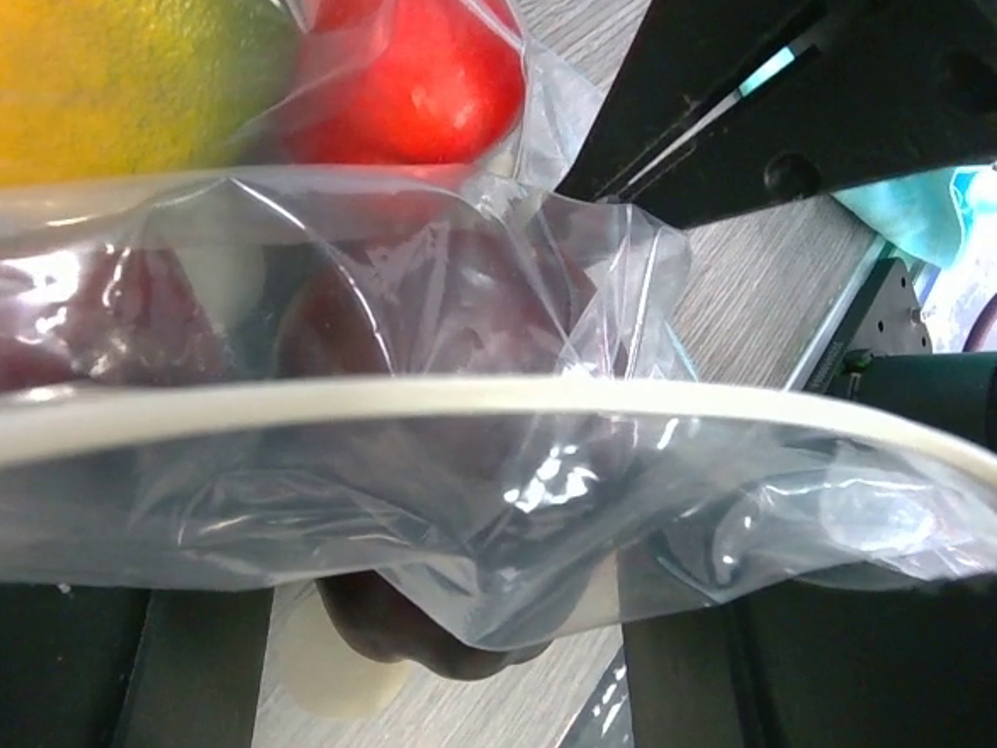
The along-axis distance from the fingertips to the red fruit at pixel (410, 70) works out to 4 centimetres.
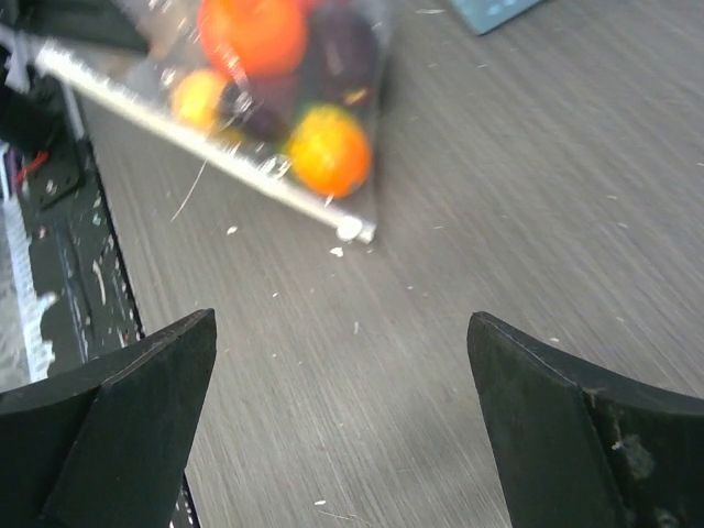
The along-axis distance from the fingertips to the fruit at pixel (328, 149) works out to 18 centimetres.
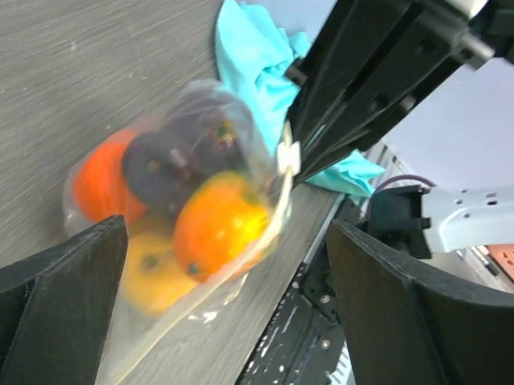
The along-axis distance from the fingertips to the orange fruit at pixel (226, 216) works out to 4 centimetres.
